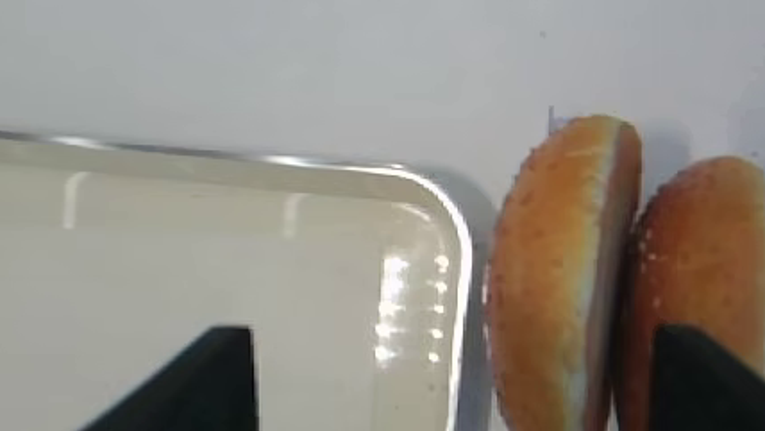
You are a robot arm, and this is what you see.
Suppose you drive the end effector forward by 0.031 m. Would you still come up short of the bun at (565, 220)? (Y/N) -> Y
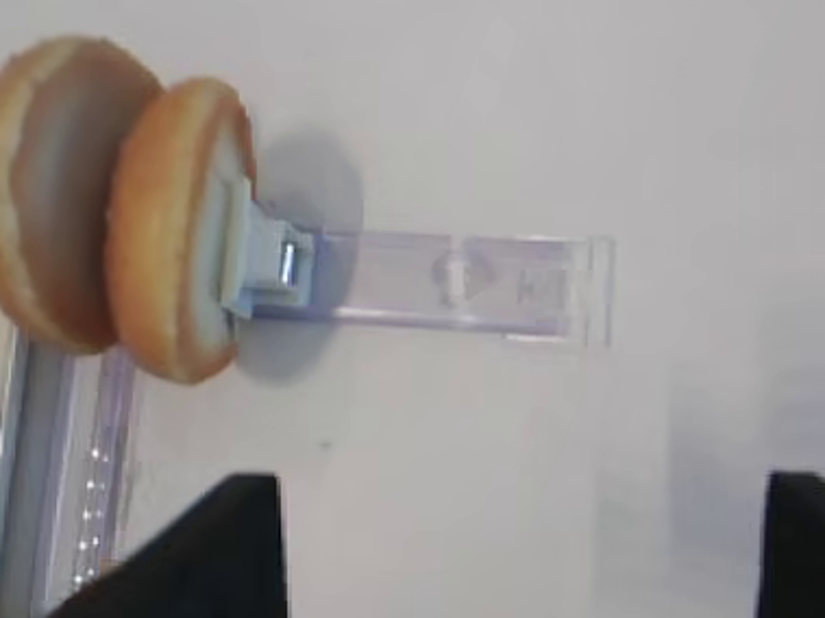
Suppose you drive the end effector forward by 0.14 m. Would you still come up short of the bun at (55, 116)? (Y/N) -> Y
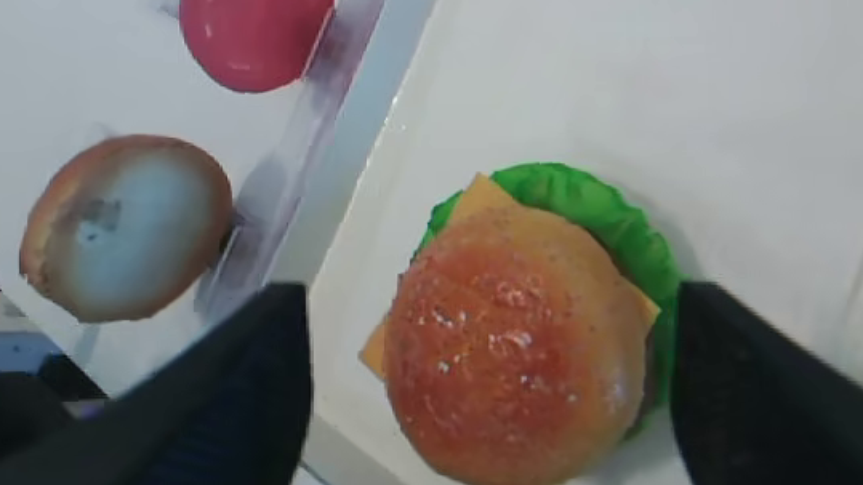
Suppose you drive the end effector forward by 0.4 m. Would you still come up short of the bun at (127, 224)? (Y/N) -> N
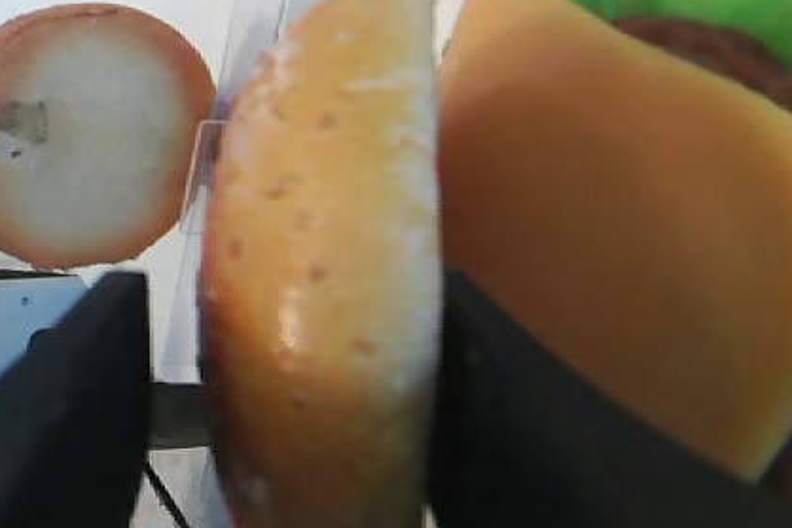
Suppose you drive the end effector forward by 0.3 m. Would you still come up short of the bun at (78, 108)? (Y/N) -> N
